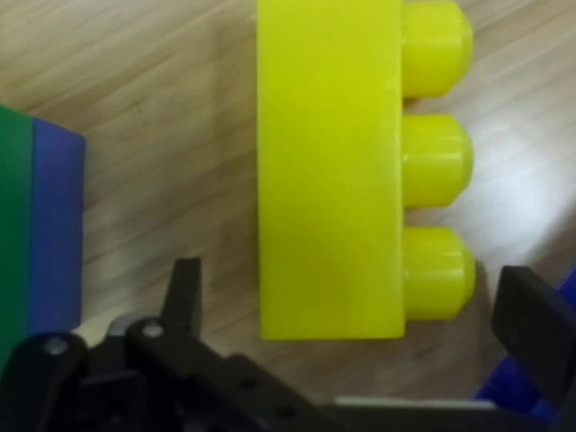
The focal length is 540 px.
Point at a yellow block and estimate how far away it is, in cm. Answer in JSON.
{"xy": [361, 273], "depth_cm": 13.1}
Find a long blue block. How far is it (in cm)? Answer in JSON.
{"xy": [58, 144], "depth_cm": 14.9}
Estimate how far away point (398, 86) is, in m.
0.13
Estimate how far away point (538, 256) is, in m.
0.16
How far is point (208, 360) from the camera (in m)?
0.10
